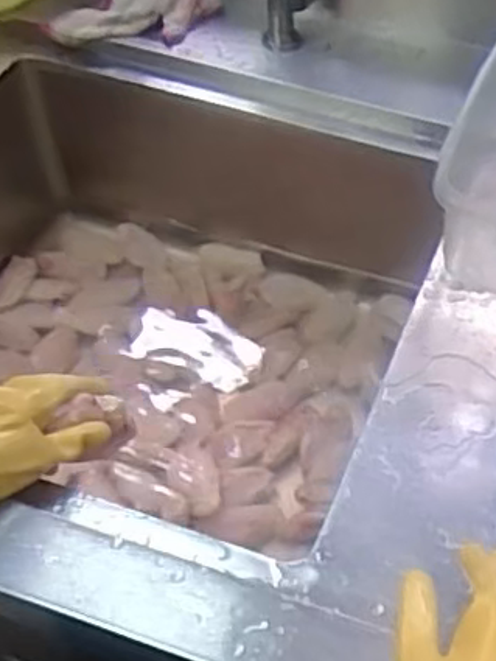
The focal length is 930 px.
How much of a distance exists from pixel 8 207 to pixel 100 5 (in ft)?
0.881

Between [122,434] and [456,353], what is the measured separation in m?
0.274

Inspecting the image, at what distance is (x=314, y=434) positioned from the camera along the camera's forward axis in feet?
3.129

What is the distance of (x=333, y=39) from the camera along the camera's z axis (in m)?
1.036

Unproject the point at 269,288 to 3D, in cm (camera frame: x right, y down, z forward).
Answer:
(2.7, -4.8, 108.2)

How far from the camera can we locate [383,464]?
0.679 m

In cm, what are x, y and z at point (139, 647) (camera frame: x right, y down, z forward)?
(-6.7, 19.7, 58.3)

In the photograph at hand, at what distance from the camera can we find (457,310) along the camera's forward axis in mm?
780

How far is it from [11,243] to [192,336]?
0.861ft

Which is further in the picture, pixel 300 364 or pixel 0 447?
pixel 300 364

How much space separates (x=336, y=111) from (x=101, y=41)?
26.4 centimetres

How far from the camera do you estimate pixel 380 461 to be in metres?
0.680

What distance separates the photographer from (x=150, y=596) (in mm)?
602

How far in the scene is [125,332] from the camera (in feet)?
3.461

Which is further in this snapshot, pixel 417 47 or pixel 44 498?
pixel 417 47

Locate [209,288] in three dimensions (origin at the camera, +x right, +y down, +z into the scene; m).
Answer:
(-0.043, -0.048, 1.100)

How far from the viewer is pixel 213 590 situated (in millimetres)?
606

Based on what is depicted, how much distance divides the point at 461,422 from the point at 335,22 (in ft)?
1.752

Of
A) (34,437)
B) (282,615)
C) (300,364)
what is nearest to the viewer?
(282,615)

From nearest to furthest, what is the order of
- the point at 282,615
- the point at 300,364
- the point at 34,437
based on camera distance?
the point at 282,615
the point at 34,437
the point at 300,364

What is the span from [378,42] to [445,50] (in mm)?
74

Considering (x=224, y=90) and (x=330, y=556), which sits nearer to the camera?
(x=330, y=556)

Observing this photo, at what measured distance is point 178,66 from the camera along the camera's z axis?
3.282 feet
